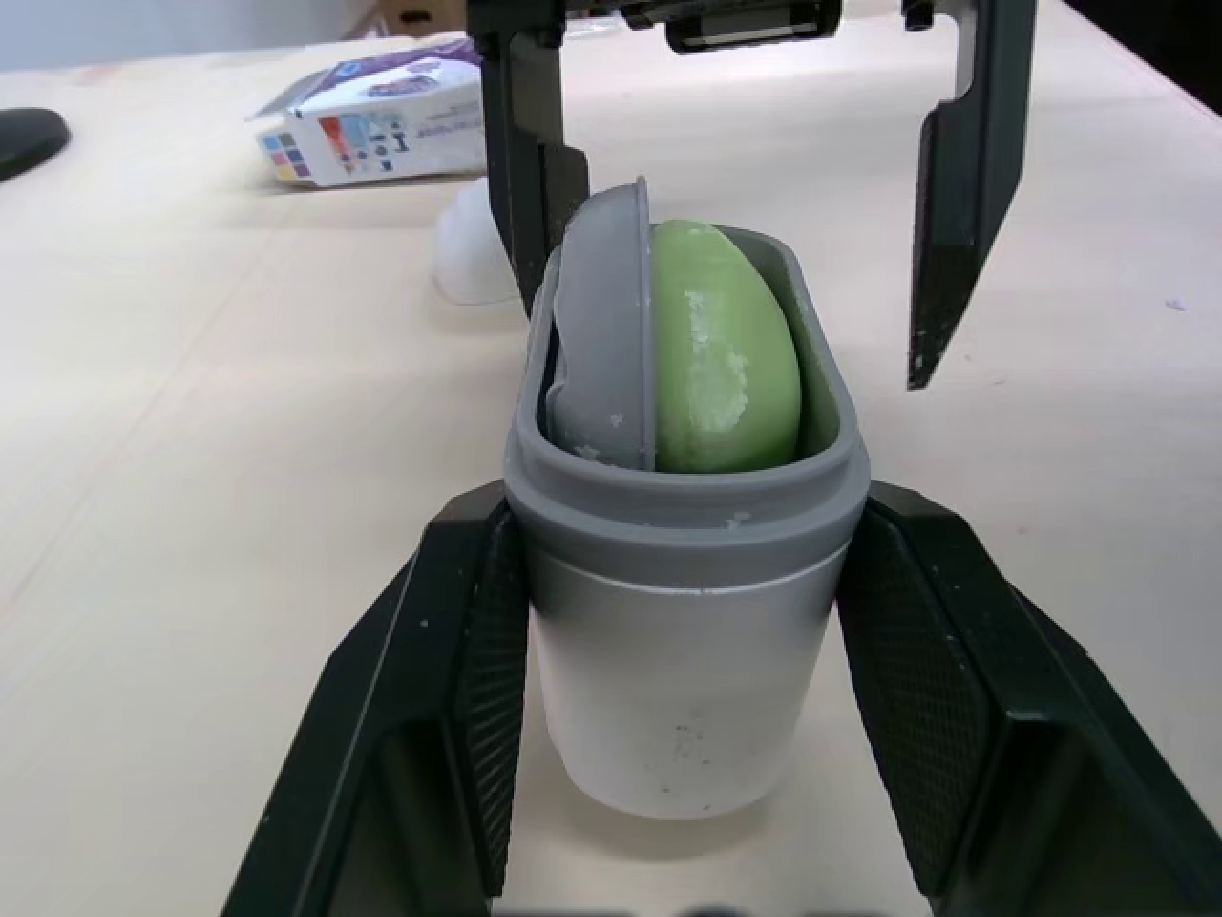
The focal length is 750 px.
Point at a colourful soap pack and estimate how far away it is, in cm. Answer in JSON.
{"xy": [373, 134], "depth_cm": 31.2}
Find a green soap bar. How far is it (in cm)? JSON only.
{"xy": [728, 363], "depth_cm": 8.5}
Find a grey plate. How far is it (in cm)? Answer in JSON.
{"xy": [602, 325], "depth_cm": 8.6}
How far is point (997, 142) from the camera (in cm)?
12.5
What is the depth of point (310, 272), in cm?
28.5
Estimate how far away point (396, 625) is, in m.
0.069
